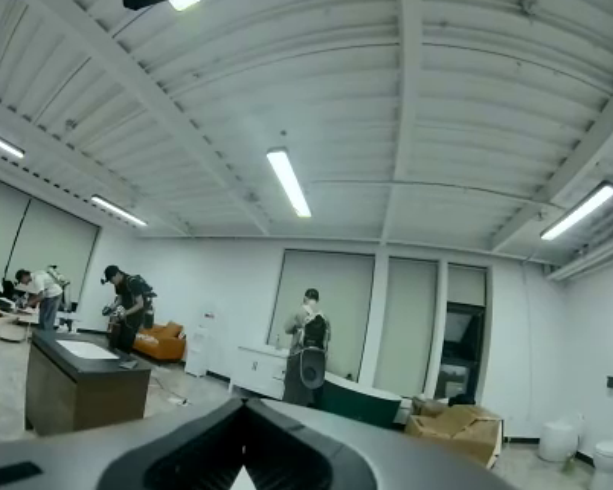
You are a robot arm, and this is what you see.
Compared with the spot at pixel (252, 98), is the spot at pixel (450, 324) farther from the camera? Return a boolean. True
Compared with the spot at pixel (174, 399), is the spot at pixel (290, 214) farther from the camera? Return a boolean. True
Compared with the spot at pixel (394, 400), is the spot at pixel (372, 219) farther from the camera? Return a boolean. True
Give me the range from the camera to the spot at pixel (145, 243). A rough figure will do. Around 4.7 meters.
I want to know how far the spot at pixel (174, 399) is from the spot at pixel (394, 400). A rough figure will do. Estimated: 2.6 meters.
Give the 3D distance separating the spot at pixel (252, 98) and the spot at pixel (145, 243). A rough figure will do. Straight line: 4.7 meters.
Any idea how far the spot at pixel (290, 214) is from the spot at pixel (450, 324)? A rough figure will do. The distance is about 2.9 meters.
